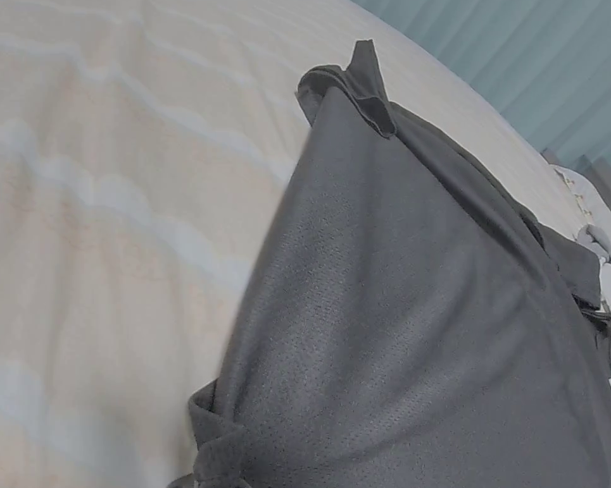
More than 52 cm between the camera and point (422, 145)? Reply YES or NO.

NO.

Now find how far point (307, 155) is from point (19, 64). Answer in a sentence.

The Euclidean distance from point (19, 64) to point (307, 155) measures 16.5 cm.

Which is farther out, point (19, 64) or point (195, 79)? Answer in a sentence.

In terms of distance to the camera, between point (19, 64) and point (195, 79) the larger belongs to point (195, 79).

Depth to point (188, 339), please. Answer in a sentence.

The z-distance from the camera to point (188, 339) is 9.1 cm.

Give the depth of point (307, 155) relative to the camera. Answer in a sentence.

The distance from the camera to point (307, 155) is 18.7 cm.

